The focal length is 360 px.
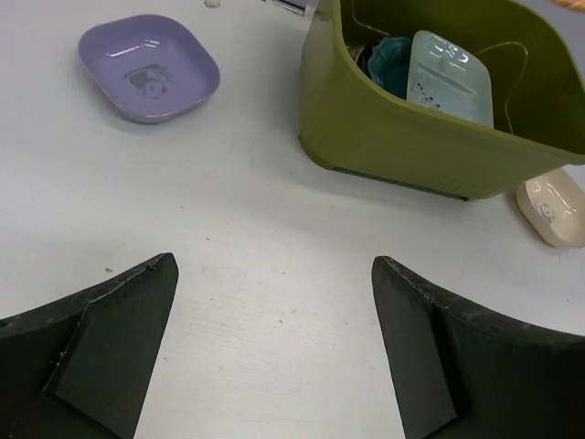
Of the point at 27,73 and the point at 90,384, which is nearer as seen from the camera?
the point at 90,384

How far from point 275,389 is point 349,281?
0.153 meters

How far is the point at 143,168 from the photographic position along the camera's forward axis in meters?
0.410

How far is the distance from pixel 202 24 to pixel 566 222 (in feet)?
2.258

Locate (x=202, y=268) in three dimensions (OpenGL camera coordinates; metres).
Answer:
(-0.090, -0.049, -0.389)

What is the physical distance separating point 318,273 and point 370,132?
17.3 cm

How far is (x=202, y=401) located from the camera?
0.341 metres

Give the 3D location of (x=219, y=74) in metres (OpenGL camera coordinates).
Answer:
(-0.084, 0.189, -0.455)

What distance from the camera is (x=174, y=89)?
0.462m

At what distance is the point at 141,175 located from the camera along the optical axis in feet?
1.333

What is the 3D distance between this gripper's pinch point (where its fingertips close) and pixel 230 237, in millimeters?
270

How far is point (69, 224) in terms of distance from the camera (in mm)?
361

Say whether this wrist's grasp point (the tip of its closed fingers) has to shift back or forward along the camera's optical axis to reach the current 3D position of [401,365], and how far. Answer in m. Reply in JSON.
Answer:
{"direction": "back", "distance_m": 0.038}

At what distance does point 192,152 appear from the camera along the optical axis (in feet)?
1.440

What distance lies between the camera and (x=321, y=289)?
0.426m

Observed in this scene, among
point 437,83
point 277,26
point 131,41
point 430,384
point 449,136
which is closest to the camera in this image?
point 430,384

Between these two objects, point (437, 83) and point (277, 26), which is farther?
point (277, 26)

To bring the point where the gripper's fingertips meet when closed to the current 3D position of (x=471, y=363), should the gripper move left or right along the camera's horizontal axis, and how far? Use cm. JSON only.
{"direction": "right", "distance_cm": 4.2}

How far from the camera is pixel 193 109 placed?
0.464 metres

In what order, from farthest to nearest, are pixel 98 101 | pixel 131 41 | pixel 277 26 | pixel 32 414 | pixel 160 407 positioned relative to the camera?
pixel 277 26 → pixel 131 41 → pixel 98 101 → pixel 160 407 → pixel 32 414

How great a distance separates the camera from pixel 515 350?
0.057 meters

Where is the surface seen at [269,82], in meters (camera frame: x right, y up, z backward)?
(-0.024, 0.205, -0.524)

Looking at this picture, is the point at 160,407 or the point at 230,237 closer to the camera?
the point at 160,407

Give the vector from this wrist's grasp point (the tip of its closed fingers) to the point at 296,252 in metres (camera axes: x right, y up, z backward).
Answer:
(0.019, -0.019, -0.284)

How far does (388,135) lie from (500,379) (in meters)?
0.369

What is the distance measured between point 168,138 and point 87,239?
15.2 cm

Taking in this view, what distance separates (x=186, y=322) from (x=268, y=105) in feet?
1.023
